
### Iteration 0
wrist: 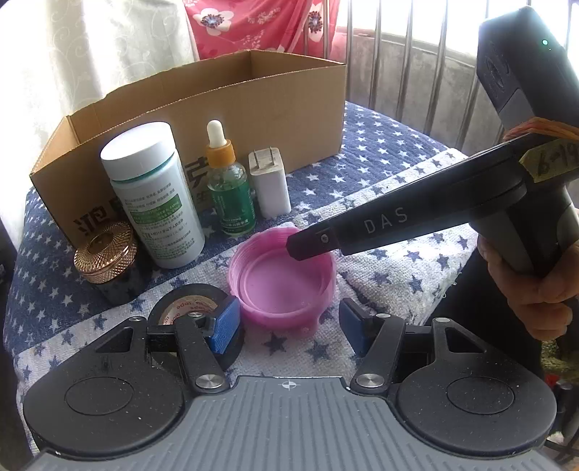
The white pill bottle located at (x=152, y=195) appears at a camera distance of 0.156 metres.
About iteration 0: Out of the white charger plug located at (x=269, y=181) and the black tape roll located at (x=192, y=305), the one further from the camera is the white charger plug.
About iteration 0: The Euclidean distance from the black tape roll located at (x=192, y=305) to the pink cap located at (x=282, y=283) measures 0.064 metres.

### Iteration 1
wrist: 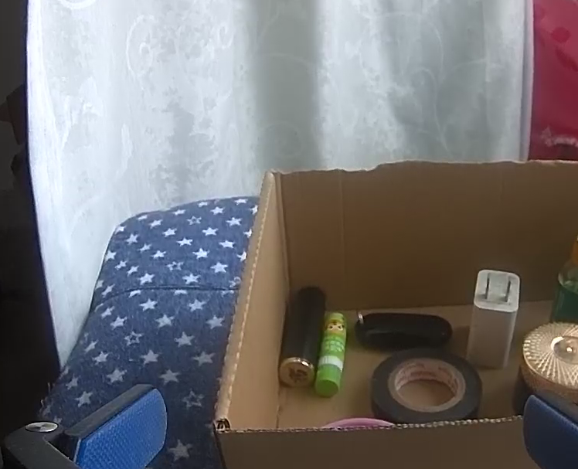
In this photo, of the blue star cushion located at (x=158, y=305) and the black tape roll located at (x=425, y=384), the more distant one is the blue star cushion.
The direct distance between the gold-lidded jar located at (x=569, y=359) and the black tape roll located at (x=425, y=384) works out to 0.090 metres.
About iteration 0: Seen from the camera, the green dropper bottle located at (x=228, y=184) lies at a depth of 0.197 metres.
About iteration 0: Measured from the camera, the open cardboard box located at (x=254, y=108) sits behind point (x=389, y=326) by 0.120 metres.
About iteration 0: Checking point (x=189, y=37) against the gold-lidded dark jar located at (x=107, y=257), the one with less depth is the gold-lidded dark jar located at (x=107, y=257).
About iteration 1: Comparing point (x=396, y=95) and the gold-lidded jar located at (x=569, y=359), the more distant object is point (x=396, y=95).
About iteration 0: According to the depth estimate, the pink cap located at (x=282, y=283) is 0.178 metres from the camera.
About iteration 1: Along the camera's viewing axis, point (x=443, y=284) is 0.403 metres out.
